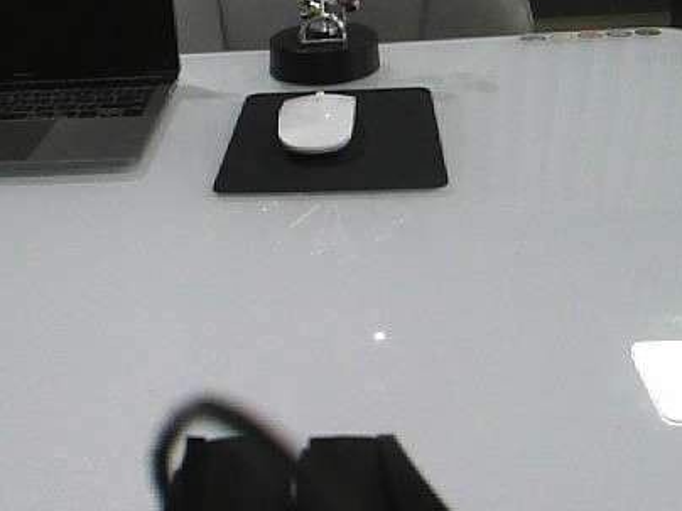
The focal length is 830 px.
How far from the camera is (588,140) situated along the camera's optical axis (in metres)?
0.64

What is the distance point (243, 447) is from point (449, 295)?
0.36 m

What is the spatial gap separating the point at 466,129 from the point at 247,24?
0.46 meters

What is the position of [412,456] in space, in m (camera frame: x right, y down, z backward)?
(0.030, 0.084, -0.348)

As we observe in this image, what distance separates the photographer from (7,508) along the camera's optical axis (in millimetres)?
329

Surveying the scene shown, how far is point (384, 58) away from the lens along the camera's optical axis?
83.8 cm

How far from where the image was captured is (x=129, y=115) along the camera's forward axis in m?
0.70

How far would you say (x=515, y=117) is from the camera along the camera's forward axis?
0.69 m

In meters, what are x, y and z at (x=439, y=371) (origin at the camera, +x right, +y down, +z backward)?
(0.047, 0.056, -0.402)

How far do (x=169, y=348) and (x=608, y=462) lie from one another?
0.21 metres

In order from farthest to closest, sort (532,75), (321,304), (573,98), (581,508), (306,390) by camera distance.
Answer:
(532,75) → (573,98) → (321,304) → (306,390) → (581,508)

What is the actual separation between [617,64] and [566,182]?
10.32 inches

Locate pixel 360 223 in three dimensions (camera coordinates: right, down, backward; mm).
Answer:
(12, -21, -536)

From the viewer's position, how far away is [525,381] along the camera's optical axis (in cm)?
39.5

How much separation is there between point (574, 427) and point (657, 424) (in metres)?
0.04

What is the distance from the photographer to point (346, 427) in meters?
0.37

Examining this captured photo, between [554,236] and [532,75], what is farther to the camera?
[532,75]

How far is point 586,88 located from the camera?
737 mm

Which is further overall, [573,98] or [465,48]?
[465,48]

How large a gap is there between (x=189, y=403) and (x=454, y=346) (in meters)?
0.13

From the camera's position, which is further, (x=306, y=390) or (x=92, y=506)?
(x=306, y=390)

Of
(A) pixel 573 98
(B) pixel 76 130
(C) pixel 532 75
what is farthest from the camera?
(C) pixel 532 75

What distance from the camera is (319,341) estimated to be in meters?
0.42
